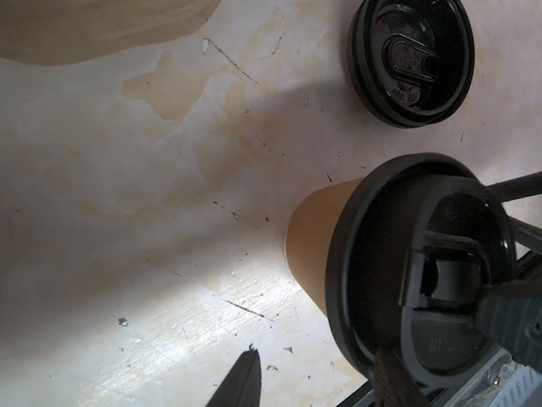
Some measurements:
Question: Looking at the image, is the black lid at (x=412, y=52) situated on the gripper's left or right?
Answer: Easy: right.

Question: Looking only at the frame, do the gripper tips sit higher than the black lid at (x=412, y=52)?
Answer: No.

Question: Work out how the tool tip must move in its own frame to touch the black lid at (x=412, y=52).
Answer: It's 7.0 cm to the right, 8.4 cm up and 16.5 cm forward.

